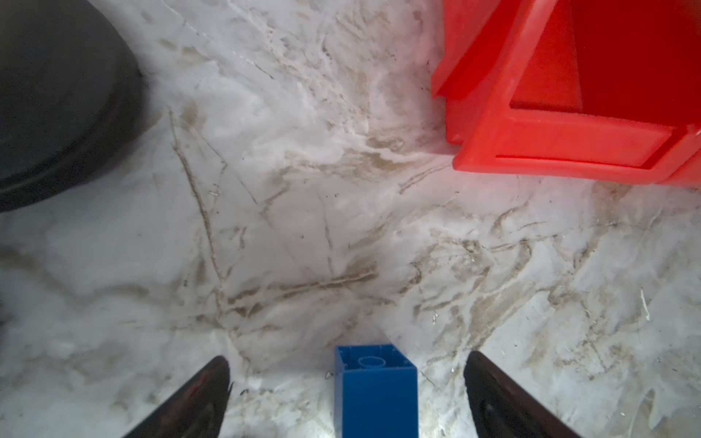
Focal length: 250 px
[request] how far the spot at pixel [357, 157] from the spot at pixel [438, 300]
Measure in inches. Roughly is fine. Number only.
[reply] 4
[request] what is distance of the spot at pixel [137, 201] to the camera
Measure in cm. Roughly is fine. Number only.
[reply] 12
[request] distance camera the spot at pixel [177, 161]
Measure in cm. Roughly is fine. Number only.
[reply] 13
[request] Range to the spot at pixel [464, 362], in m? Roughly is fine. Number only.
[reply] 0.14
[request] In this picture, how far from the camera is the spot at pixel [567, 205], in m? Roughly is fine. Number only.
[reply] 0.16
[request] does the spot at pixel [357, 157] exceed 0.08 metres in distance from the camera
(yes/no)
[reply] Yes
